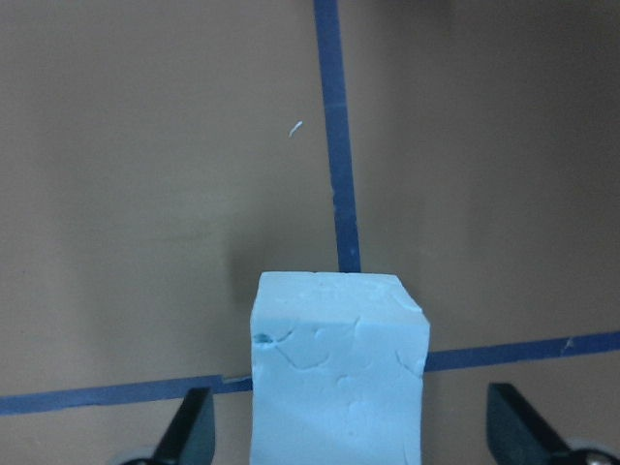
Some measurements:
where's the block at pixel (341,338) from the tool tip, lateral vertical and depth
Left 0.3 cm, up 2.5 cm, back 1.2 cm.

